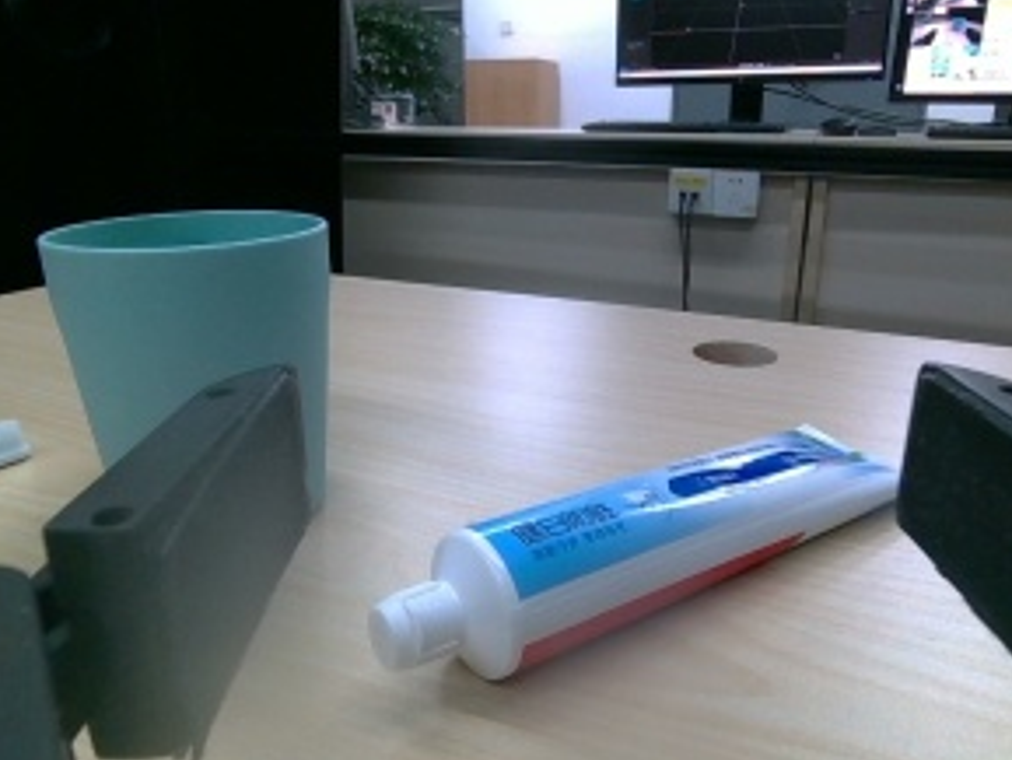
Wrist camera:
**Question:** How wide must the gripper open to fit around the toothpaste tube in cm? Reply in plain English.
**Answer:** Around 3.5 centimeters, I'd say.

**Question:** How far does the camera sit from the toothpaste tube in cm? Reply in plain English.
**Answer:** Close to 20.1 centimeters.

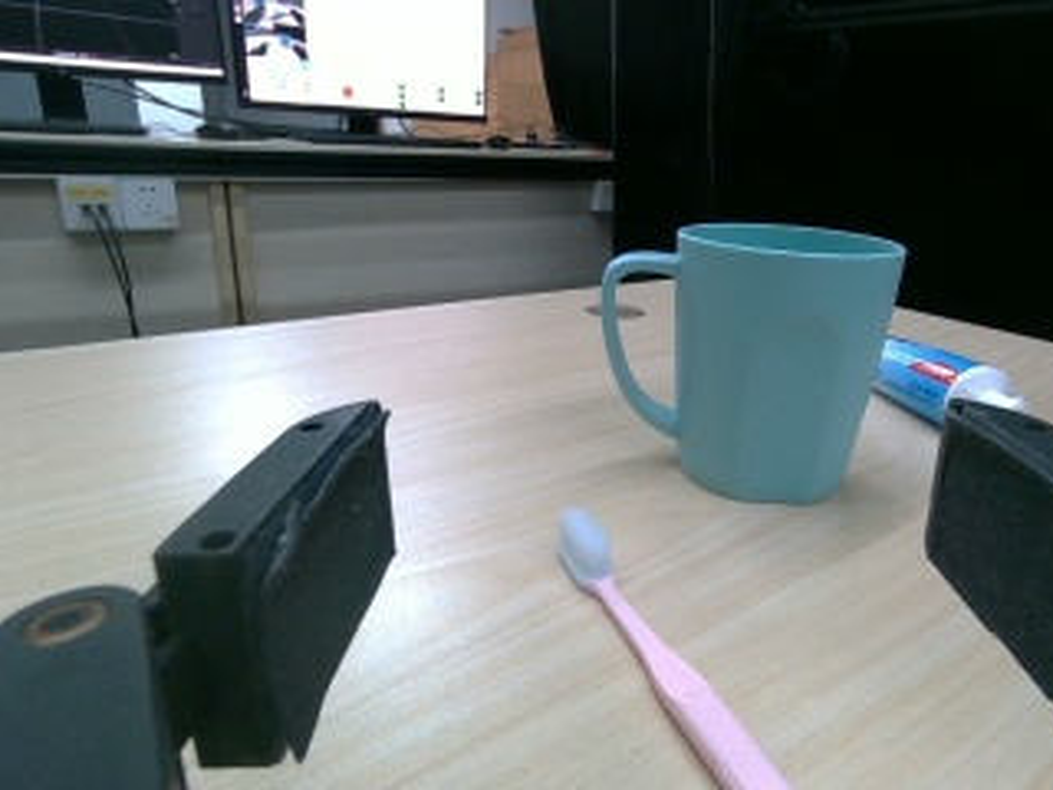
**Question:** How wide must the gripper open to fit around the teal cup in cm? Reply in plain English.
**Answer:** Around 10.8 centimeters, I'd say.

**Question:** How far does the camera sit from the toothbrush in cm? Reply in plain English.
**Answer:** Close to 18.8 centimeters.

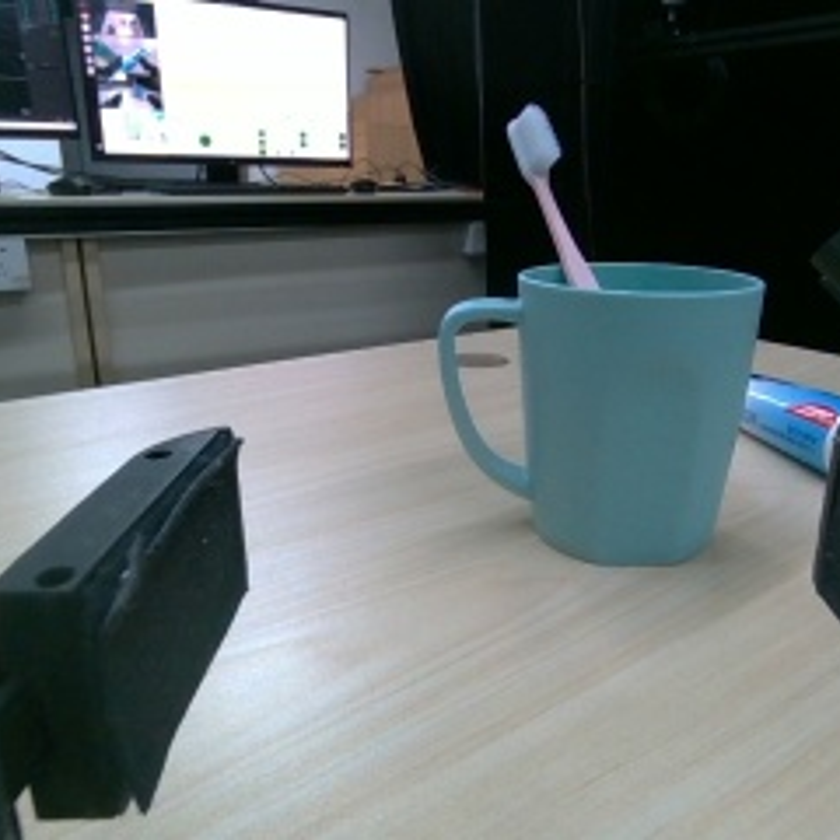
**Question:** How wide must the gripper open to fit around the cup in cm? Reply in plain English.
**Answer:** Around 10.6 centimeters, I'd say.

**Question:** How far does the camera sit from the cup in cm? Reply in plain English.
**Answer:** Close to 25.3 centimeters.

